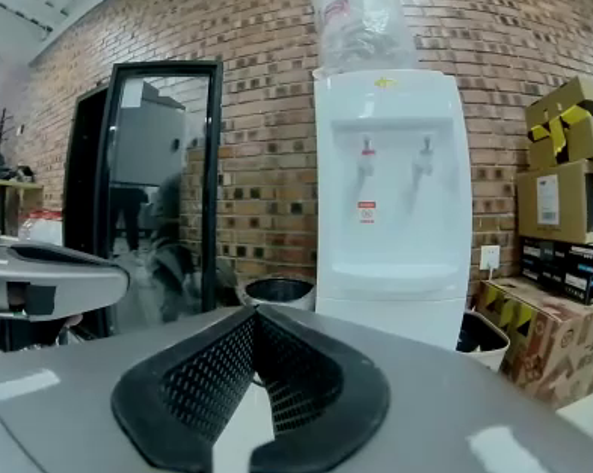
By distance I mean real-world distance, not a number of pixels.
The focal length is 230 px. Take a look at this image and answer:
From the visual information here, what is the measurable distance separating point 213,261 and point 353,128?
49.4 centimetres

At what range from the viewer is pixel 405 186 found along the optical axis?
428mm

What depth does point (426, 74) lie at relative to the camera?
358 millimetres

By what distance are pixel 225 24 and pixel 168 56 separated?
0.369m

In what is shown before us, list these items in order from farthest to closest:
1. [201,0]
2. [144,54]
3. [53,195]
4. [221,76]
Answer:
[53,195] > [144,54] > [201,0] > [221,76]

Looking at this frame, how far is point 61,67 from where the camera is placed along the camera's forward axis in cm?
101.8

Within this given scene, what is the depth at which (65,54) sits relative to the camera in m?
0.998

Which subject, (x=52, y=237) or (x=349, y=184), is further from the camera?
(x=52, y=237)

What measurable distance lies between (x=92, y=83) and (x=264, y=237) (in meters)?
1.658

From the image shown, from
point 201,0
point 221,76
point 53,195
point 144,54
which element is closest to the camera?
point 221,76

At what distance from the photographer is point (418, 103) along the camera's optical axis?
0.370 metres

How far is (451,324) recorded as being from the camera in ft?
1.371

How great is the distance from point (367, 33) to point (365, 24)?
0.090ft

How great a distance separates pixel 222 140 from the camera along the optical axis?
867 mm

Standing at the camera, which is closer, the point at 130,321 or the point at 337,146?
the point at 337,146

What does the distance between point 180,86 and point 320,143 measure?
517 mm

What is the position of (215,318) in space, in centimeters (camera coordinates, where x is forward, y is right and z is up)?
(9.6, -3.5, -3.8)

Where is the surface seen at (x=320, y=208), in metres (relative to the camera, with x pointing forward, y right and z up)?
(0.431, 0.046, 0.052)

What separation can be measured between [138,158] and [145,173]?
0.177 ft

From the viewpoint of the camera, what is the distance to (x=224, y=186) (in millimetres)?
891

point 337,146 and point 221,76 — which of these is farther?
point 221,76

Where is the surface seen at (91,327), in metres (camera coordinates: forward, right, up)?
(0.665, -0.776, -0.402)

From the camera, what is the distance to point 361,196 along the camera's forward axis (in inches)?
17.49
